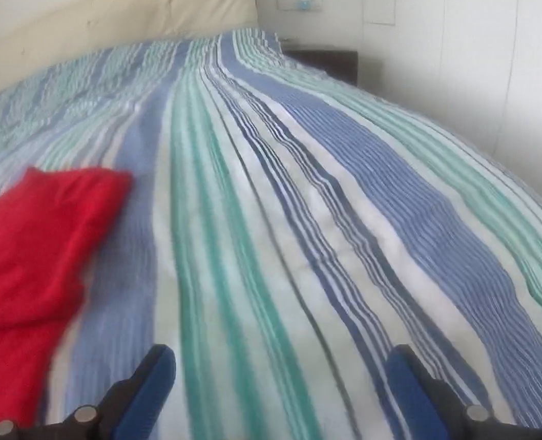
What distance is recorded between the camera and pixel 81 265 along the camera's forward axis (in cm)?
18.7

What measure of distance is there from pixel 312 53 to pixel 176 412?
1524 mm

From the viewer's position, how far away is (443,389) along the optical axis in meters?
0.071

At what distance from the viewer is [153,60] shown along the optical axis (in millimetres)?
1142

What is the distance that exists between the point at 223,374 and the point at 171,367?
3.1 centimetres

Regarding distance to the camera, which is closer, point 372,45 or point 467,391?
point 467,391

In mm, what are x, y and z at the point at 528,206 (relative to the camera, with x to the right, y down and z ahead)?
(208, -20, 196)

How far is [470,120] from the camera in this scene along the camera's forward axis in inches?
38.79

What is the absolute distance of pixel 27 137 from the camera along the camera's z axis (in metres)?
0.688

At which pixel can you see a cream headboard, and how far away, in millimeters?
[122, 14], 1195 millimeters

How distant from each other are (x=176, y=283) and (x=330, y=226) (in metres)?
0.099

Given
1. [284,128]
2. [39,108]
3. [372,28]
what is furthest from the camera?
[372,28]

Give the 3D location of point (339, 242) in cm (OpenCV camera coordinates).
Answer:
(4.1, 1.3, 18.5)

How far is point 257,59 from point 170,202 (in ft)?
2.719

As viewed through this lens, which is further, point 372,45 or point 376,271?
point 372,45

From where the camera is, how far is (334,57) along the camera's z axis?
137.2cm

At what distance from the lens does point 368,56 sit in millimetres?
1651

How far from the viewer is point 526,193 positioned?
21.0 centimetres
